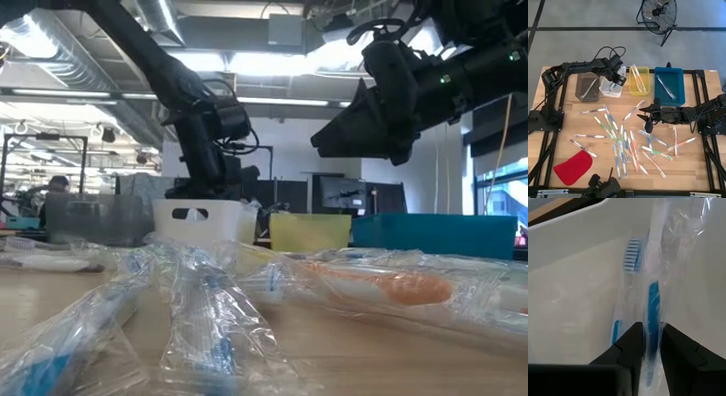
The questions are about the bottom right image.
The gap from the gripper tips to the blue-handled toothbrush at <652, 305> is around 24 millimetres.
